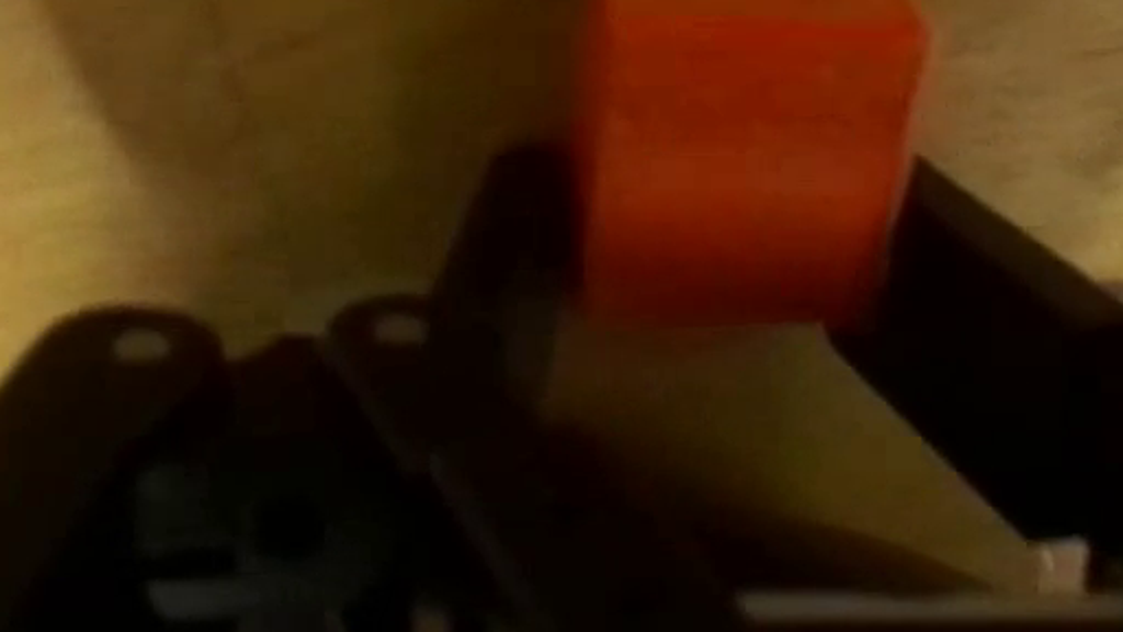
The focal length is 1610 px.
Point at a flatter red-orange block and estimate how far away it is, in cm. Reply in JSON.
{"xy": [755, 44], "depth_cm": 13.4}
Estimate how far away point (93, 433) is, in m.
0.108
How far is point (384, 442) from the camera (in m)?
0.112
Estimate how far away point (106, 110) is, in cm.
15.9
